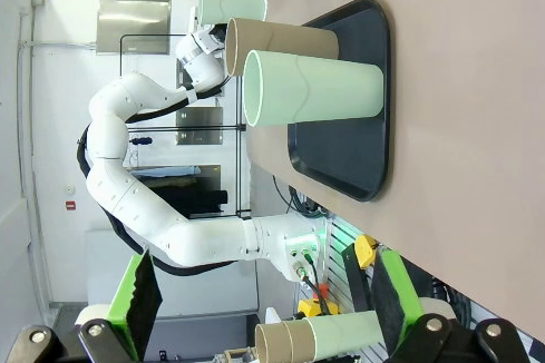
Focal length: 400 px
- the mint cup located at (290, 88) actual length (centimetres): 17.1
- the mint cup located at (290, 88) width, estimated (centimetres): 7.2
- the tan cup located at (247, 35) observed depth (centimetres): 53.8
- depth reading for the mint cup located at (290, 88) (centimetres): 42.4
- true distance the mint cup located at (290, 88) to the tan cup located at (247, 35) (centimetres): 15.4
